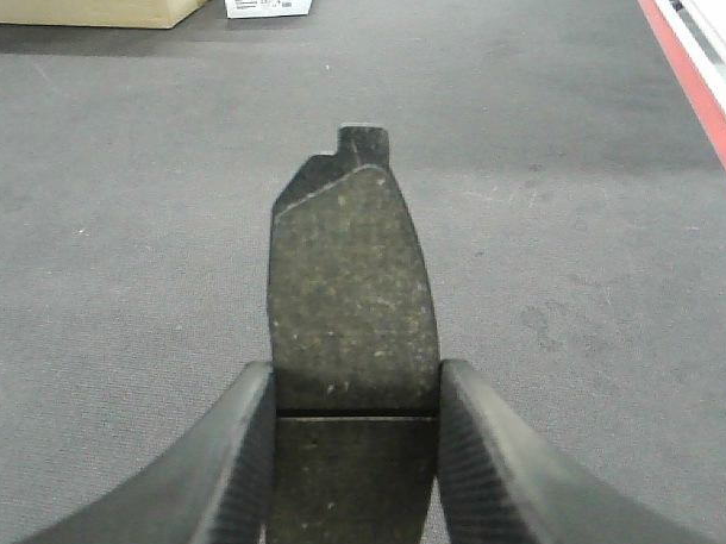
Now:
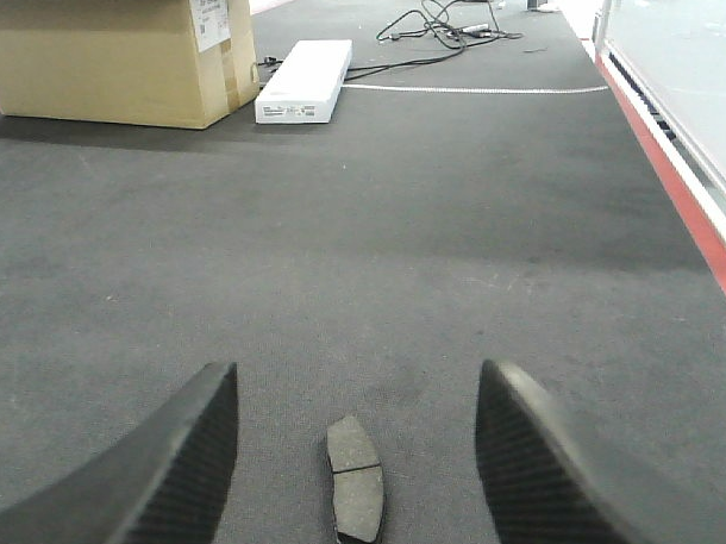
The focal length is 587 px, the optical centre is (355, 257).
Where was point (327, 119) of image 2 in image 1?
[306, 10]
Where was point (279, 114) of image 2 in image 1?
[252, 7]
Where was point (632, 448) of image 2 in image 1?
[641, 374]
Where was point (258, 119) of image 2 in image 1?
[230, 13]
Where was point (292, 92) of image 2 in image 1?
out of view
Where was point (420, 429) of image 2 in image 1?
hidden
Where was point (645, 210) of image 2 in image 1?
[656, 103]
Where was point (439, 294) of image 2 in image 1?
[435, 212]
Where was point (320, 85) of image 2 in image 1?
out of view
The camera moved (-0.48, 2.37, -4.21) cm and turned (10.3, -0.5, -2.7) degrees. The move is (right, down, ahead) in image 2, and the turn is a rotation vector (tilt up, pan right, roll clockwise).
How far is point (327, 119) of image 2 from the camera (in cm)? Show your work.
Match in image 1: (306, 10)
Lens distortion: small
Without the rotation = (306, 10) rotated by (-10.3, 0.5, 2.7) degrees = (322, 125)
Disparity in y = 125 − 119 = 6 px, too small to triangulate
Depth ≈ 110.7 cm
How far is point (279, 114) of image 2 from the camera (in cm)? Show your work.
Match in image 1: (252, 7)
Lens distortion: small
Without the rotation = (252, 7) rotated by (-10.3, 0.5, 2.7) degrees = (272, 120)
Disparity in x = 272 − 279 = -7 px, too small to triangulate
Depth ≈ 109.8 cm
